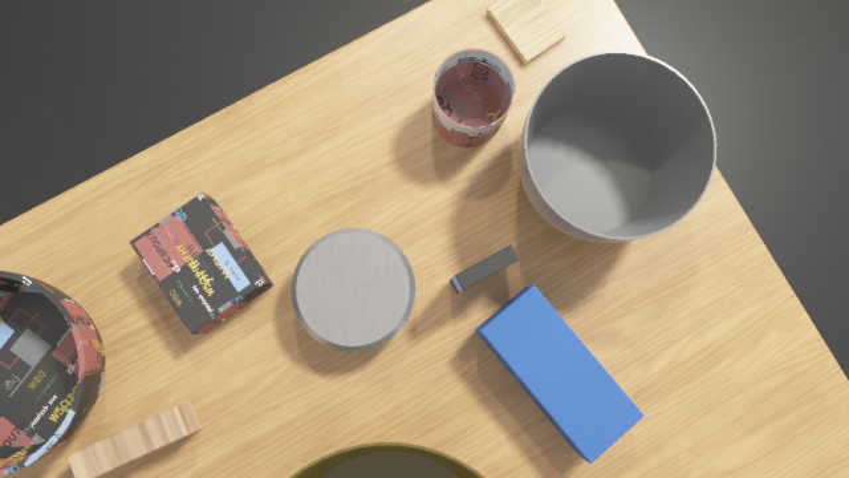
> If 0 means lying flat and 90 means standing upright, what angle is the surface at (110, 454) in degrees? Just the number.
0
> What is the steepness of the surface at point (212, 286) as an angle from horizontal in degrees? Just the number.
0
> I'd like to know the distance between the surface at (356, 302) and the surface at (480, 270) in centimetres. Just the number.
8.8
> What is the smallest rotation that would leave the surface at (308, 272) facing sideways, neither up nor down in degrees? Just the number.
89
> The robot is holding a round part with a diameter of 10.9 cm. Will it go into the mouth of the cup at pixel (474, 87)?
nope
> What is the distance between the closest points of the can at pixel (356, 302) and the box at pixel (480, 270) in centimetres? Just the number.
2.5
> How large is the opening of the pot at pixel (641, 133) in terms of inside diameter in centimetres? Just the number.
11.8
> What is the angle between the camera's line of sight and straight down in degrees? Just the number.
7
